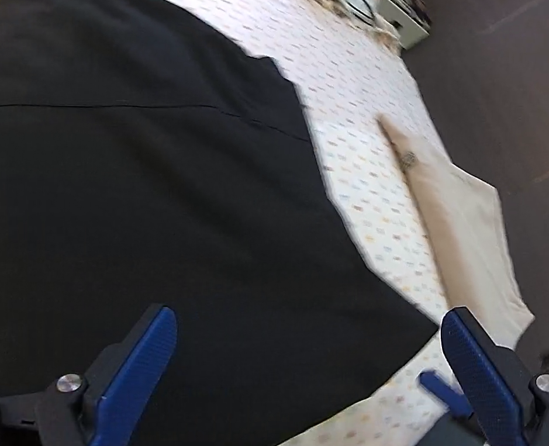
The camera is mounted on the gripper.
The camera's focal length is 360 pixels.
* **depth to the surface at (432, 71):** 1452 millimetres
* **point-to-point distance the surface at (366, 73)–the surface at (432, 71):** 1123 millimetres
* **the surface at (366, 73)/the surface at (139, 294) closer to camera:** The surface at (139, 294)
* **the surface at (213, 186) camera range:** 238 millimetres
